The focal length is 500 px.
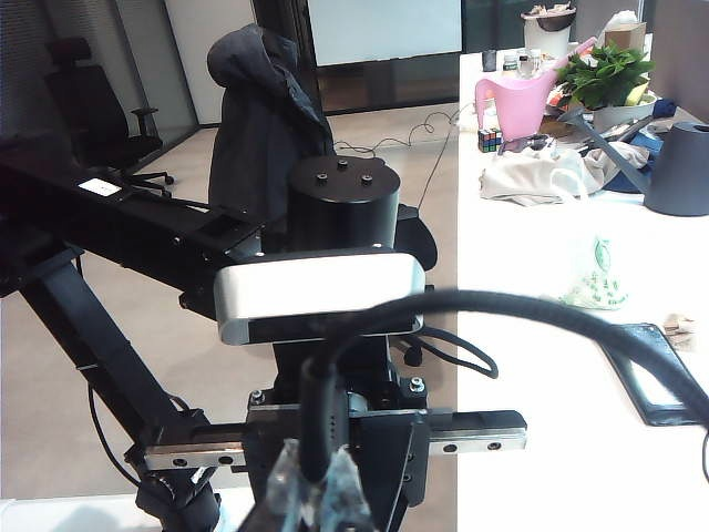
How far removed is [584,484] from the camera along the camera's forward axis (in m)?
0.553

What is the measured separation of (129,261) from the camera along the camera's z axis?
0.354 m

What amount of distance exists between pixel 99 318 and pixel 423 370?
1.532 metres

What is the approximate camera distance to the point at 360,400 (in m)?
0.238

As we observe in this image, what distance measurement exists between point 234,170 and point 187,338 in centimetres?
98.4

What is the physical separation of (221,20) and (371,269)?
5416 mm

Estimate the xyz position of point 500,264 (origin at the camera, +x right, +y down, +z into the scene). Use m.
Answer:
(0.270, 0.000, 0.978)

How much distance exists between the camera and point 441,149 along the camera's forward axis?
408.8 cm

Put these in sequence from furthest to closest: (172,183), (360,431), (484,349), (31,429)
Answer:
(172,183) > (31,429) > (484,349) > (360,431)

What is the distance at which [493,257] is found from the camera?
100.3 cm

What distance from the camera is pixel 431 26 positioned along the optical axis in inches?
177.25

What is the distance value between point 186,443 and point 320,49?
497.2 centimetres

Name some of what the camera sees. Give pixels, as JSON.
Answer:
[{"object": "charger plug", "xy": [322, 426]}]

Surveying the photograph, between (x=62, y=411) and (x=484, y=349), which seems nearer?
(x=484, y=349)

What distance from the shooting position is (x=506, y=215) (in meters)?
1.162

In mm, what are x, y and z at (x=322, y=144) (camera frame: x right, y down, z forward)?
(-115, -364, 1532)

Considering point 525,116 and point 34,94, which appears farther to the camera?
point 34,94

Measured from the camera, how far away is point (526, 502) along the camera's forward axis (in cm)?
54.4
